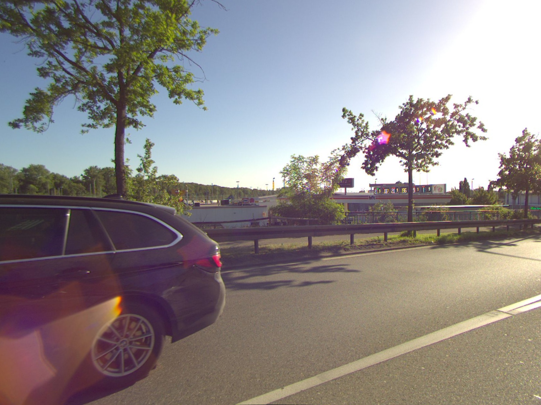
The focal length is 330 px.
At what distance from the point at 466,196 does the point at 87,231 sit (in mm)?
75531

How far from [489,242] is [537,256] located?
3254 mm

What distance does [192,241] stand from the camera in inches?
129

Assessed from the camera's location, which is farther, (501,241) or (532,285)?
(501,241)

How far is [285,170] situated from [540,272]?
11.0m

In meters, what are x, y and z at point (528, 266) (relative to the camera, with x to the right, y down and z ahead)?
(6.60, 1.58, 8.38)

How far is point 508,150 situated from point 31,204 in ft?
89.5

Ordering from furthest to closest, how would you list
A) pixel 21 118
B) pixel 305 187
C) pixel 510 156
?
pixel 510 156, pixel 305 187, pixel 21 118

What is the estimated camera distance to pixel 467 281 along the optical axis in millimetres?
6448

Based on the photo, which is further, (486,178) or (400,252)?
(486,178)

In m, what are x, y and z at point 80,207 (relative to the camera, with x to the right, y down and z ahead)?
(-1.55, 0.04, 2.74)

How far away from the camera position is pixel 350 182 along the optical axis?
43.8 meters

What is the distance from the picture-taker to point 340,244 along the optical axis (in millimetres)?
10350

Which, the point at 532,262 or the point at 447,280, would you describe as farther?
the point at 532,262

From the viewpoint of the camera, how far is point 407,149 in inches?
586

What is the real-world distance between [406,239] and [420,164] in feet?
13.3

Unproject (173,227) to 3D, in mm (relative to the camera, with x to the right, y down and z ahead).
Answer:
(-911, 230, 3138)

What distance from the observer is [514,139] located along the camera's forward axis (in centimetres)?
2233

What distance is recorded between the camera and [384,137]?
15092 mm

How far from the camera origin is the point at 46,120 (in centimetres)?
807

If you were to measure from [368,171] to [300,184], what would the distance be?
3577mm

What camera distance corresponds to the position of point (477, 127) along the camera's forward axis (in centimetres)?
1328

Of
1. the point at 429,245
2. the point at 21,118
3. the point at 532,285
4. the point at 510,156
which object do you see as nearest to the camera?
the point at 532,285
